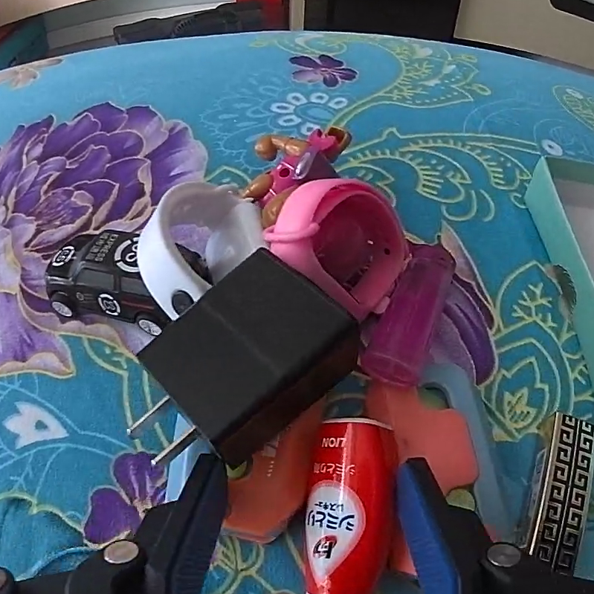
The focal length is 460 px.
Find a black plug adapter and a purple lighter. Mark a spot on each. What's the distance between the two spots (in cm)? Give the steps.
Black plug adapter: at (264, 343), depth ≈ 11.9 cm
Purple lighter: at (396, 354), depth ≈ 14.3 cm
Gap across the image ≈ 4.0 cm
Depth gap = 14.3 - 11.9 = 2.4 cm
Straight-line distance = √(gap across the image² + depth gap²) = √(4.0² + 2.4²) = 4.7 cm
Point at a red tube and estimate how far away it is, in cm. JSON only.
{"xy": [351, 491], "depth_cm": 11.6}
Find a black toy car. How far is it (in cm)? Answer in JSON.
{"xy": [91, 276], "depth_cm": 15.7}
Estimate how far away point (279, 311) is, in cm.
12.4
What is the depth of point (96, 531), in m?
0.13
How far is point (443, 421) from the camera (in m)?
0.14
